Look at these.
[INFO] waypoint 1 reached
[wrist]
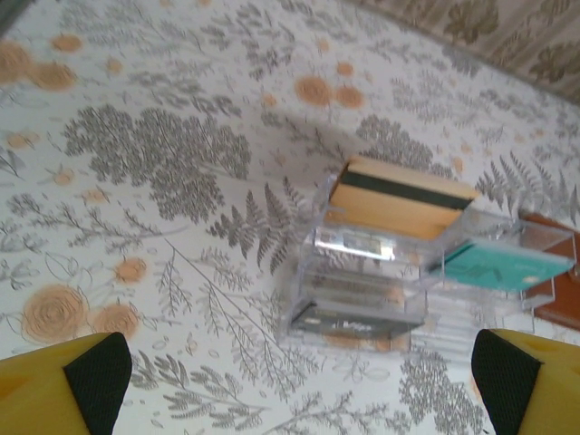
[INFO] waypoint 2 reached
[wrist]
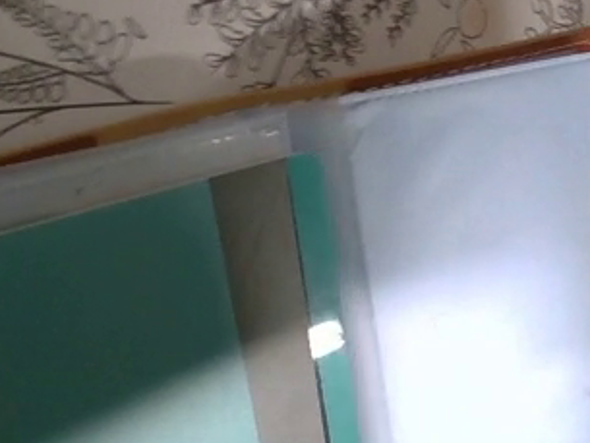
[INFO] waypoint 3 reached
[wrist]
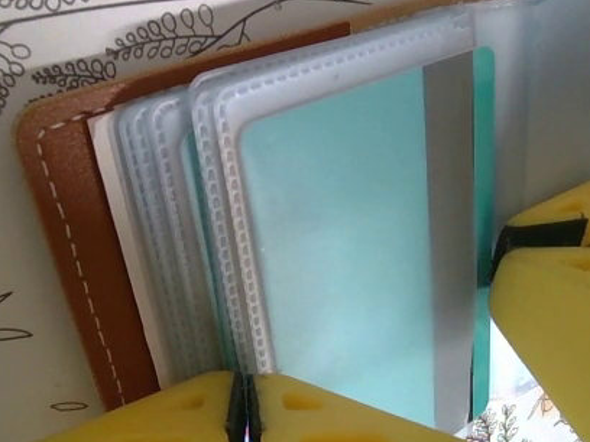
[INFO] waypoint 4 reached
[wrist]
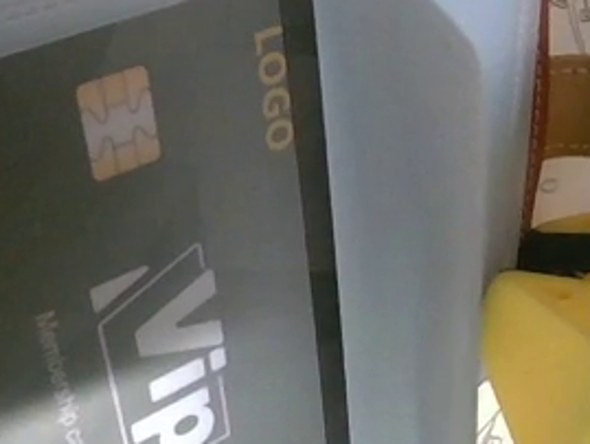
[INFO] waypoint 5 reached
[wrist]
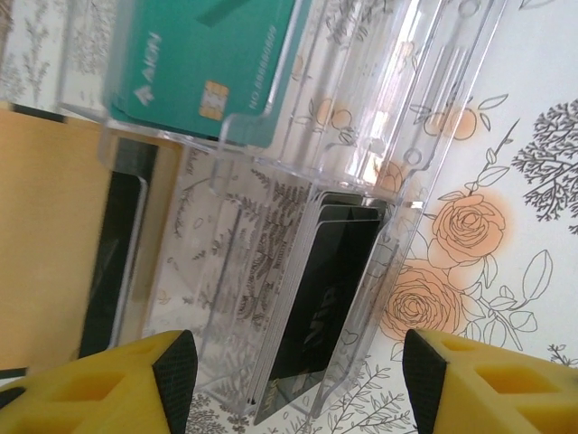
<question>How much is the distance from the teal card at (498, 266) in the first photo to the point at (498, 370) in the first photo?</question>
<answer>roughly 20 centimeters</answer>
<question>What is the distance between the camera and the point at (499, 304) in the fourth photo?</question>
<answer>Approximately 16 centimeters.</answer>
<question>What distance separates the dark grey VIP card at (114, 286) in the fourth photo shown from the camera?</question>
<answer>It's roughly 10 centimeters from the lens.</answer>
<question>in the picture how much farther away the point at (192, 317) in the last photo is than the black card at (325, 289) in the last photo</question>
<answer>9 centimeters, approximately.</answer>
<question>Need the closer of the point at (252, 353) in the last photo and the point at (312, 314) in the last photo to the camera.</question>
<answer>It's the point at (312, 314) in the last photo.</answer>
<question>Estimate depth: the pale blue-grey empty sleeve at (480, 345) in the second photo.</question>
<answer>The depth is 13 centimeters.</answer>
